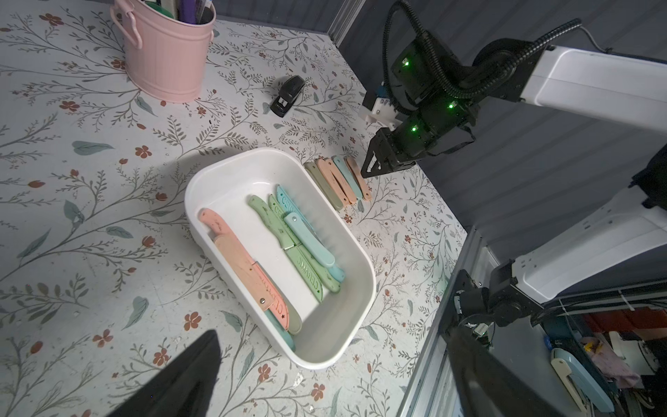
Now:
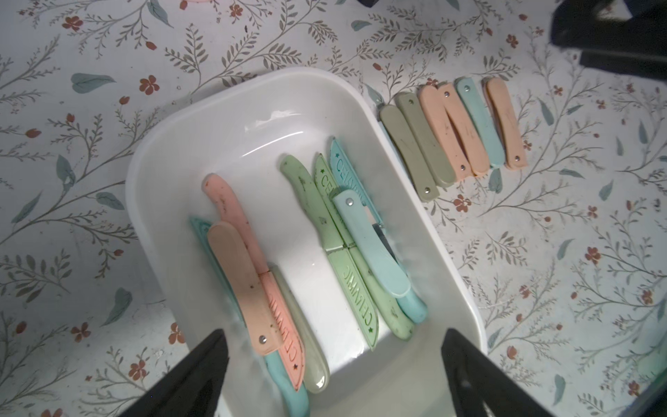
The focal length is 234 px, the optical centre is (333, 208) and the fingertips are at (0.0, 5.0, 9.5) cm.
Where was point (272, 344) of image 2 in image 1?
[268, 303]
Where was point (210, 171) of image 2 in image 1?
[202, 207]
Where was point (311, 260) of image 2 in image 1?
[276, 256]
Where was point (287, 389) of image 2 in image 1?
[280, 331]
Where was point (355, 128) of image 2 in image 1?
[295, 180]
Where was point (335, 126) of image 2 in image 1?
[280, 179]
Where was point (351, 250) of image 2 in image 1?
[299, 247]
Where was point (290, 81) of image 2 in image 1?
[262, 154]
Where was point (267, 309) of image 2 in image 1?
[261, 282]
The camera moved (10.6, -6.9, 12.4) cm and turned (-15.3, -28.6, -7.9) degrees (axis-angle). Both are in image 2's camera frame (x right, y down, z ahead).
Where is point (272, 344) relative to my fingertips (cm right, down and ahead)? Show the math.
Same point in image 1: (268, 303)
Lens distortion: small
Without the rotation = (268, 303) rotated by (15.3, 28.6, 7.9) degrees = (381, 233)
Disparity in y = 233 - 344 = -111 px
Pixels from centre = 233 - 208 = 25 px
Depth = (focal length · move down - pixels from centre · move ahead) / disparity = (234 · (-6.9) - 25 · 12.4) / (-111) = (-1614.6 - 310) / (-111) = -1924.6 / (-111) = 17.3 cm
Right of the camera ≈ -4.5 cm
Down from the camera ≈ 9.4 cm
Offset = (right, down, depth) - fingertips = (-4.5, 9.4, 17.3) - (0.0, 5.0, 9.5) = (-4.5, 4.4, 7.8) cm
Between the fingers? no
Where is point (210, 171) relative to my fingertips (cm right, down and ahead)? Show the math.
Same point in image 1: (202, 207)
Lens distortion: small
Without the rotation = (202, 207) rotated by (15.3, 28.6, 7.9) degrees = (334, 137)
Disparity in x = 334 - 210 = 124 px
Pixels from centre = 334 - 333 = 1 px
Depth = (focal length · move right - pixels from centre · move ahead) / disparity = (234 · 10.6 - 1 · 12.4) / 124 = (2480.4 - 12.4) / 124 = 2468 / 124 = 19.9 cm
Right of the camera ≈ -10.5 cm
Down from the camera ≈ -3.0 cm
Offset = (right, down, depth) - fingertips = (-10.5, -3.0, 19.9) - (0.0, 5.0, 9.5) = (-10.5, -8.0, 10.4) cm
Between the fingers? no
